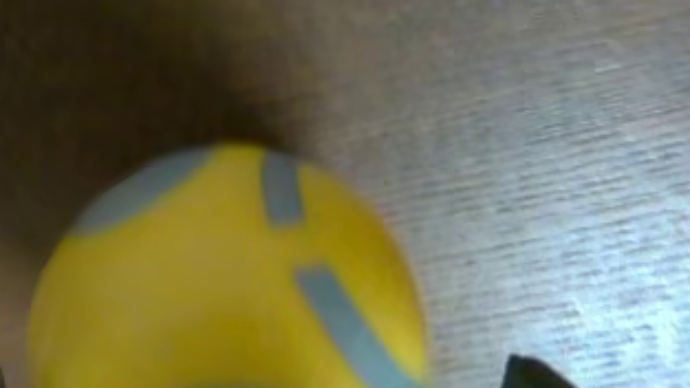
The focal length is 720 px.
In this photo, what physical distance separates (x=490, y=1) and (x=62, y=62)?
2.91 inches

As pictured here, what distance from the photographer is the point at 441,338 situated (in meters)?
0.147

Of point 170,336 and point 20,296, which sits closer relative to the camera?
point 170,336

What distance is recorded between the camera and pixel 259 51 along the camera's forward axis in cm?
12.1

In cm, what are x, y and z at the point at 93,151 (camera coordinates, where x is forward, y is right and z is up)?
(12.3, -4.5, 0.8)

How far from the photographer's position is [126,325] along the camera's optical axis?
0.266ft

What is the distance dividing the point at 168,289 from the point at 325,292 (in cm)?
1.8

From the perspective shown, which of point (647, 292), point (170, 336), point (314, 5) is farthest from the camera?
point (647, 292)

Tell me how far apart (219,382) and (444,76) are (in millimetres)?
71

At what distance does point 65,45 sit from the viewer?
0.116m

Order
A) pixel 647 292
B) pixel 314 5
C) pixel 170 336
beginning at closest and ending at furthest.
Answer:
pixel 170 336, pixel 314 5, pixel 647 292

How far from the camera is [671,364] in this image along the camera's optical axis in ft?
0.514

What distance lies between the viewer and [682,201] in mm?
143

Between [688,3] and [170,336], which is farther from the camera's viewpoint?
[688,3]

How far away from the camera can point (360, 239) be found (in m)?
0.093

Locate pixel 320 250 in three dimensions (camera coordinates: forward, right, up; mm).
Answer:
(87, -3, -7)

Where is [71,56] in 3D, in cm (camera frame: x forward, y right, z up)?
(11.6, -4.7, 2.4)

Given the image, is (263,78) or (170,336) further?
(263,78)

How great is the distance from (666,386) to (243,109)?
0.103 meters

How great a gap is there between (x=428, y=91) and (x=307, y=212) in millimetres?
47

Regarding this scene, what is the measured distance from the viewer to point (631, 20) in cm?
12.9

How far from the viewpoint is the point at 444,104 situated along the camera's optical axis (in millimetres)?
130

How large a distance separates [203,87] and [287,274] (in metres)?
0.050
